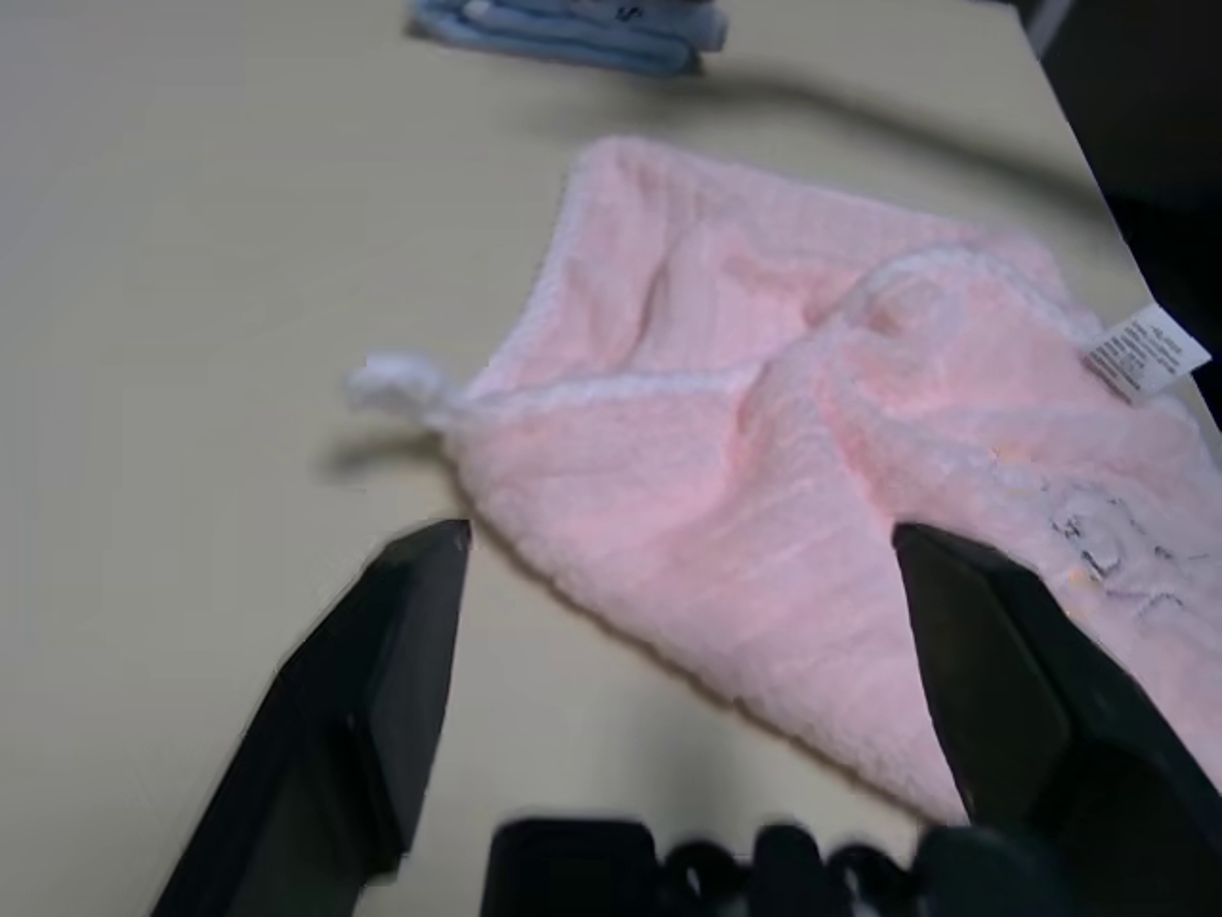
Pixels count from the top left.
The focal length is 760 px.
How wide do my fingers need to spread to hold the small white label? Give it in centimetres.
3.0 centimeters
Which is the more distant of the towel @ (757, 367) and the blue cloth?
the blue cloth
What's the 3D distance the towel @ (757, 367) to the blue cloth @ (655, 37)? Give it in centimetres.
26.6 centimeters
